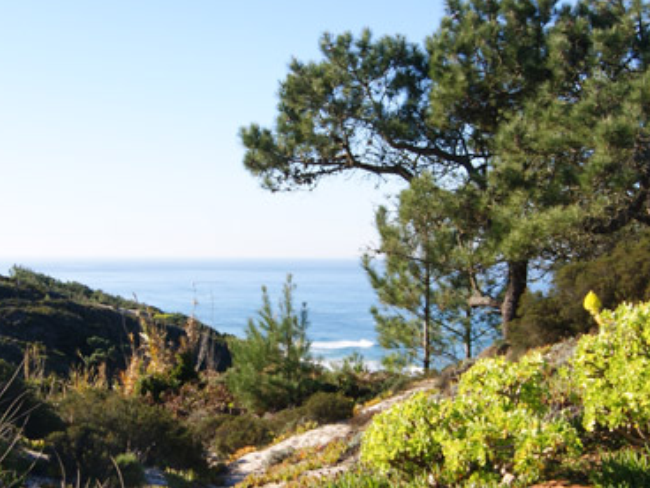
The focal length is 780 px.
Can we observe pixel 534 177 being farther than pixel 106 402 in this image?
Yes

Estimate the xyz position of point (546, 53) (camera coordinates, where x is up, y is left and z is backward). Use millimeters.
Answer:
(3320, -3835, -14276)

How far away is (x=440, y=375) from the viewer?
35.9 ft

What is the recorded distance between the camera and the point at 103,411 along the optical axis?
8397mm

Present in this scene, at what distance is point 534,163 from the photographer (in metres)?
13.2

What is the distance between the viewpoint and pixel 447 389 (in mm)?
9180

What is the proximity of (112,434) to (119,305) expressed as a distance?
21037 millimetres

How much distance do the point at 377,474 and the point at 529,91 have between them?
1091cm

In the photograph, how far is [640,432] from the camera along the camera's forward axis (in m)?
4.67

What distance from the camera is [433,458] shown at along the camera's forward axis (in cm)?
443

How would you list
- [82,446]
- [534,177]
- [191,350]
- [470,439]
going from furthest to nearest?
1. [191,350]
2. [534,177]
3. [82,446]
4. [470,439]

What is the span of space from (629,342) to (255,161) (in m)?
10.8

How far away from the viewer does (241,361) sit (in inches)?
491

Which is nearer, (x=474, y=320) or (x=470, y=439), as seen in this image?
(x=470, y=439)

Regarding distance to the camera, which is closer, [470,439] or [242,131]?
[470,439]

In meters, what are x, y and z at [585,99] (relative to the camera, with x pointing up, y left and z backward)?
(2.19, -3.93, -12.48)

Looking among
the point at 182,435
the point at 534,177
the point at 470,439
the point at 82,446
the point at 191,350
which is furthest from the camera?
the point at 191,350

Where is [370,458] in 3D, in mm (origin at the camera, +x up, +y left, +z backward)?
(-1244, -251, -4565)

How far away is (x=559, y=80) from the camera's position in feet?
45.3

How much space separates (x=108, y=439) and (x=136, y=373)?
19.6 feet

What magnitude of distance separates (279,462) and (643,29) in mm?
10340

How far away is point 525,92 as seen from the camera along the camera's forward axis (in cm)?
1444

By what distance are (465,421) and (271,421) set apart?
22.4 feet
